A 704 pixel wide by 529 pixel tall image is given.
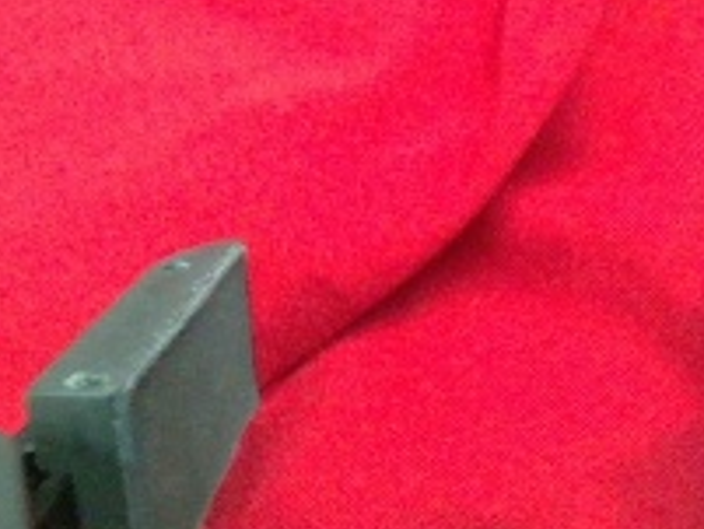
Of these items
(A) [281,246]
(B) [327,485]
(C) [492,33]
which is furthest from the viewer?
(C) [492,33]

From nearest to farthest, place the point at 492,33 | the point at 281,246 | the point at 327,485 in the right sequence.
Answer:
the point at 327,485 → the point at 281,246 → the point at 492,33

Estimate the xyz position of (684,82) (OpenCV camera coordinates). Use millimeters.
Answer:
(57, -31, 124)

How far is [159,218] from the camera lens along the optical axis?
0.11m

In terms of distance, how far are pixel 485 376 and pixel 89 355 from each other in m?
0.06

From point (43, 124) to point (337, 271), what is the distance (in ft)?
0.21

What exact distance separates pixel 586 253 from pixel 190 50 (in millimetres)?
79

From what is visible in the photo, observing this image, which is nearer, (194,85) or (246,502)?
(246,502)

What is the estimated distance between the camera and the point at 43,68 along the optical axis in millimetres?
145

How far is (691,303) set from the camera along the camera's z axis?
0.10 m

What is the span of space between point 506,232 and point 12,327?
7.0 cm

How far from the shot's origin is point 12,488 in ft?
0.20

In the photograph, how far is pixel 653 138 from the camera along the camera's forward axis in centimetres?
12.2

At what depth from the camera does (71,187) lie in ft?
0.42

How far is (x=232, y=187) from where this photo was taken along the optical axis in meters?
0.12

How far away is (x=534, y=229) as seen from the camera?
0.12 metres

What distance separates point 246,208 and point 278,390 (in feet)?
0.11

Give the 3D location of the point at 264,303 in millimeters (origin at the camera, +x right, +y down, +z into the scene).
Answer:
(-11, 5, 98)

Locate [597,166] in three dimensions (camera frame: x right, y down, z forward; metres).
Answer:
(0.040, -0.016, 0.121)

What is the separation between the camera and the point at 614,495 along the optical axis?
0.320ft

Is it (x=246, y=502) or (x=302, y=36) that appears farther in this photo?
(x=302, y=36)

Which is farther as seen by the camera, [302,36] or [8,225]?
[302,36]
